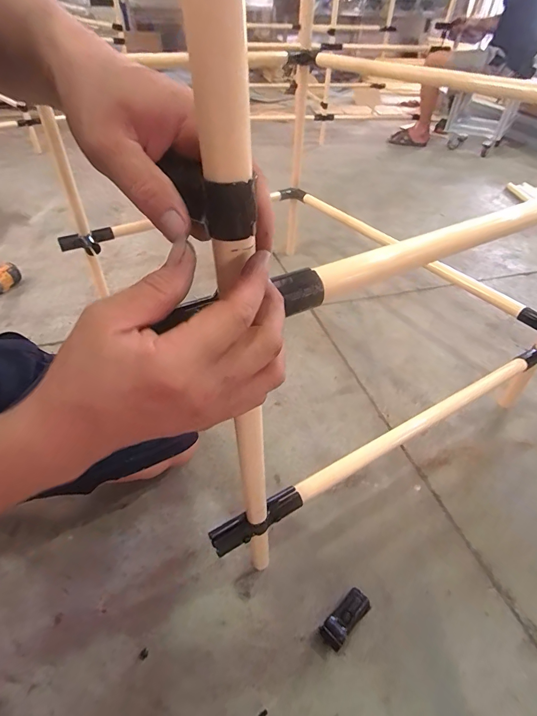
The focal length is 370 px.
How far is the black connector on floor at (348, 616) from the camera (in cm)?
54.6
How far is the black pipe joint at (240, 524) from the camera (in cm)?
49.7
